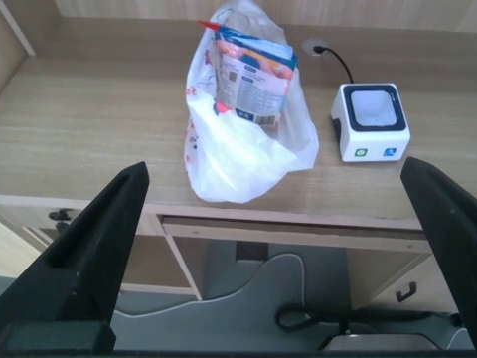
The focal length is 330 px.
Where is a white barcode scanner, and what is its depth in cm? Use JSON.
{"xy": [368, 113], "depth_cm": 47.0}
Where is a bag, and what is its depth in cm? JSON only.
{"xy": [239, 158], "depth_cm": 37.7}
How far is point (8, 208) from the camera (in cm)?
52.3
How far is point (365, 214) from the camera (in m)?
0.444
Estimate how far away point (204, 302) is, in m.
1.043
